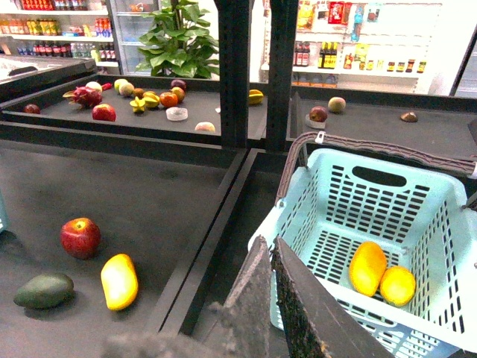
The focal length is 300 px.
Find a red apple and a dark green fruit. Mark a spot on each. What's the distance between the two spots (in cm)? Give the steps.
Red apple: pixel (80, 237), depth: about 59.6 cm
Dark green fruit: pixel (45, 290), depth: about 51.5 cm
Difference across the image: about 8.1 cm
Depth difference = 59.6 - 51.5 = 8.1 cm
Straight-line distance = sqrt(difference across the image^2 + depth difference^2) = sqrt(8.1^2 + 8.1^2) = 11.5 cm
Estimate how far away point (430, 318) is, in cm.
43.4
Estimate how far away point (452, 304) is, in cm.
39.6
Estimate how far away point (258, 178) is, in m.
0.92
